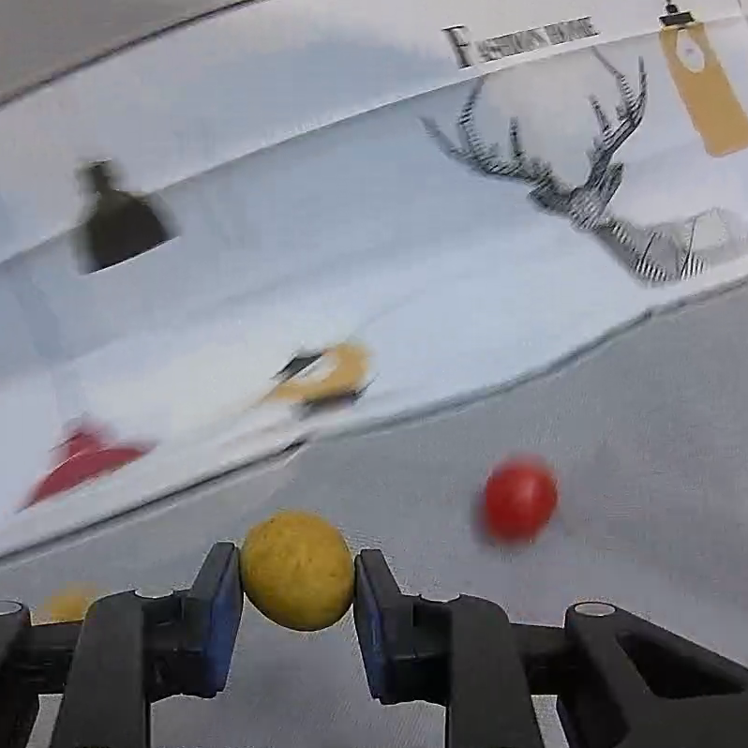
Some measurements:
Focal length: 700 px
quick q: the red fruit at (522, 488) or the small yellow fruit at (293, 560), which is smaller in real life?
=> the small yellow fruit
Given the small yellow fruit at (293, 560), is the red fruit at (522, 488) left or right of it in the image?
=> right
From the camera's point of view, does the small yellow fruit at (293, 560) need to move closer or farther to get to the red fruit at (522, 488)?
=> farther
